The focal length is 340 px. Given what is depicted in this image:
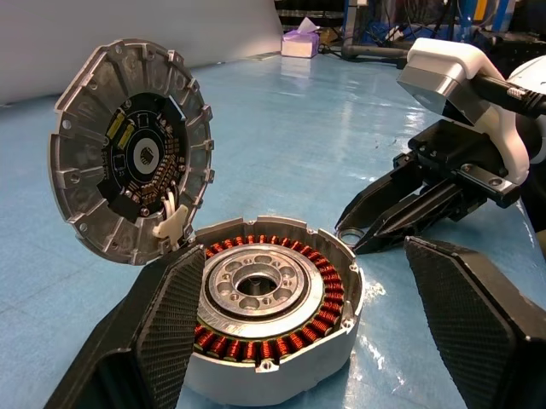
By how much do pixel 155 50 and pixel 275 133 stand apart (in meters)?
0.247

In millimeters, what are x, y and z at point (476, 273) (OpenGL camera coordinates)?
(44, -14, -72)

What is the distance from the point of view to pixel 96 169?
11.0cm

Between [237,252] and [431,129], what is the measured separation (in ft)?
0.489

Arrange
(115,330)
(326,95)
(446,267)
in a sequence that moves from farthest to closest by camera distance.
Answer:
(326,95) > (446,267) > (115,330)

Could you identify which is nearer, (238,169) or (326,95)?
(238,169)

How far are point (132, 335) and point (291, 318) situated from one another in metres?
0.077

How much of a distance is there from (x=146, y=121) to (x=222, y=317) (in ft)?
0.269

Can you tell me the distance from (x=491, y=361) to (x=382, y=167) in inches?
10.15

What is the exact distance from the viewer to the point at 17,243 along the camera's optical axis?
0.197 meters

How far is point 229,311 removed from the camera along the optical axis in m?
0.129

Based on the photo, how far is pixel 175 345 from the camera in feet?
0.249

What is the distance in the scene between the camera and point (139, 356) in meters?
0.060

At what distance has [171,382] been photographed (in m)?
0.072

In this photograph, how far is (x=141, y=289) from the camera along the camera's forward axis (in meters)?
0.072

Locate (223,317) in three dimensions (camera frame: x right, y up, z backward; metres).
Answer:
(-0.019, -0.042, -0.127)

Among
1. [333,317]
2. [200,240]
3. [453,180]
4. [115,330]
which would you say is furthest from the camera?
[453,180]

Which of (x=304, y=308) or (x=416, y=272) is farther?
(x=304, y=308)

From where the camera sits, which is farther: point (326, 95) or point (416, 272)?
point (326, 95)

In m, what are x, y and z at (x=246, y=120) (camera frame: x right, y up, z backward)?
(-0.033, 0.103, -0.395)

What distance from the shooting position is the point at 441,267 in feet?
0.277

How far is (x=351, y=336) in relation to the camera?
0.124 meters

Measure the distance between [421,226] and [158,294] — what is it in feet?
0.574
